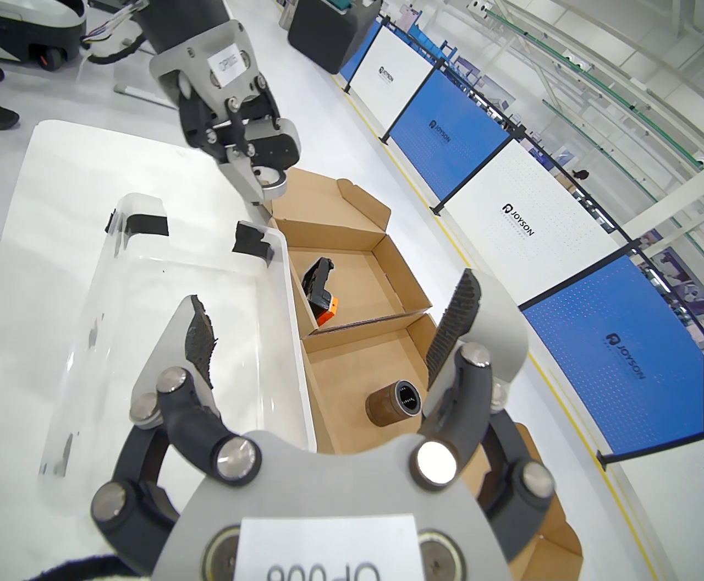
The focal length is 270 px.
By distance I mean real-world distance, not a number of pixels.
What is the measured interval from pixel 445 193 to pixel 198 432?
340.9 centimetres

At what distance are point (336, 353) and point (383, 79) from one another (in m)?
4.29

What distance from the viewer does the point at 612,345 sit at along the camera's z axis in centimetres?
200.0

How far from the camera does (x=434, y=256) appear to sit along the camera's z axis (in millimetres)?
2346

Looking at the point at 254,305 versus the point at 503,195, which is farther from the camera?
the point at 503,195

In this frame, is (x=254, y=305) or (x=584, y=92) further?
(x=584, y=92)

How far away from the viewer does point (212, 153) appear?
19.7 centimetres

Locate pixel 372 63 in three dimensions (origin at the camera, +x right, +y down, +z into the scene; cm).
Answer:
(43.8, -309.6, 369.3)

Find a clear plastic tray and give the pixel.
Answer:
[132, 308]

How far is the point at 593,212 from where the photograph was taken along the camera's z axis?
2.14m

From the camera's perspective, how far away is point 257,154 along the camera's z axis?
0.25m

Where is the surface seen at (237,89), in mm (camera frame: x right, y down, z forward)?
(-77, -140, 192)

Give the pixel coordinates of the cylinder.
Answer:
(393, 404)

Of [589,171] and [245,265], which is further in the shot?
[589,171]

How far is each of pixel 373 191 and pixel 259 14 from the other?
4305 millimetres

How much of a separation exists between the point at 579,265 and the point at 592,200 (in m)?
0.59

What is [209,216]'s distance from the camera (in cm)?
46.3

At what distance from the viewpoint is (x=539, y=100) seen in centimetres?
352.2

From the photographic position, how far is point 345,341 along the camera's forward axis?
0.45 meters
